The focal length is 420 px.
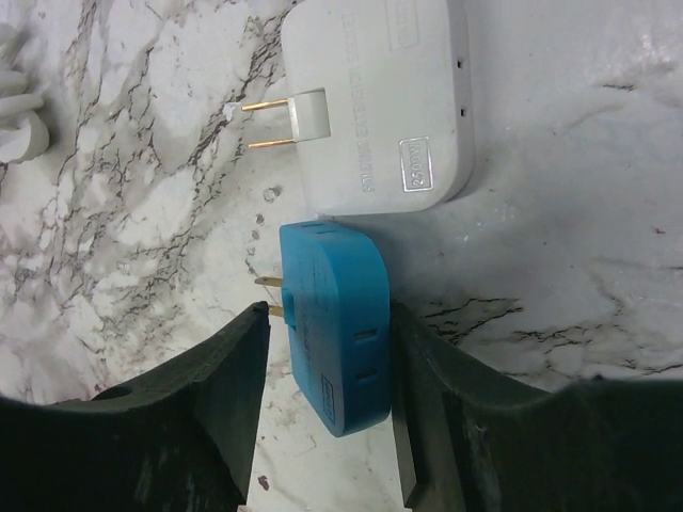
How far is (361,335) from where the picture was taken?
12.2 cm

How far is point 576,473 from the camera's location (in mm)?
37

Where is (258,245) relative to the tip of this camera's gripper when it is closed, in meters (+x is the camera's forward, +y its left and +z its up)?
(0.029, 0.031, 0.025)

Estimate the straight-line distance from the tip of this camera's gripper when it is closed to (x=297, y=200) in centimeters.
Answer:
4.6

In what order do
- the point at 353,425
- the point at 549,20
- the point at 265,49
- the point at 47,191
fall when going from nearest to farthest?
the point at 549,20, the point at 353,425, the point at 265,49, the point at 47,191

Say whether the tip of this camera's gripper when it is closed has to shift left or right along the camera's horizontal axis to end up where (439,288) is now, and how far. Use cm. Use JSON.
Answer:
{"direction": "right", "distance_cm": 3.8}

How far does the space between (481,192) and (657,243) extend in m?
0.05

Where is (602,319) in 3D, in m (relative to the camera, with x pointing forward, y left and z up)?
(0.118, -0.074, -0.017)

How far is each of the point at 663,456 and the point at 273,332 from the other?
167 millimetres

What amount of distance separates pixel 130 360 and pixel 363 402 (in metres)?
0.19

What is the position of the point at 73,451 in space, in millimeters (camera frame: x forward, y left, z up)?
(46, 30, -21)

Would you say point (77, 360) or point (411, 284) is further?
point (77, 360)

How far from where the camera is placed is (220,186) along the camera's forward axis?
181 mm

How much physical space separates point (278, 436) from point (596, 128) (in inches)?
7.27

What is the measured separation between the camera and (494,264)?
0.425ft

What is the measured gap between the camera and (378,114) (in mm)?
120

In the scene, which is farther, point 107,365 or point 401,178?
point 107,365

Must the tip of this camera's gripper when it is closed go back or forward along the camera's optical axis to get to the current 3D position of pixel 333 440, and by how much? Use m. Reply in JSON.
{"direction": "forward", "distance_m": 0.037}

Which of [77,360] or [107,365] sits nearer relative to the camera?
[107,365]

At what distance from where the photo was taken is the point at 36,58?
0.23 m

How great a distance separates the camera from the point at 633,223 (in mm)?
109

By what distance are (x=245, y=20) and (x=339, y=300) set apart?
111 millimetres

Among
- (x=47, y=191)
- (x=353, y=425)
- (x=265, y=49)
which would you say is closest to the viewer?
(x=353, y=425)

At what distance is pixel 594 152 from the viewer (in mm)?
109

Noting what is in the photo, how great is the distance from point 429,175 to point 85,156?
0.20 m

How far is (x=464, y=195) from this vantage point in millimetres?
129

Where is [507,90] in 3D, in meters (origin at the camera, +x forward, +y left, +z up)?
(0.115, -0.045, 0.047)
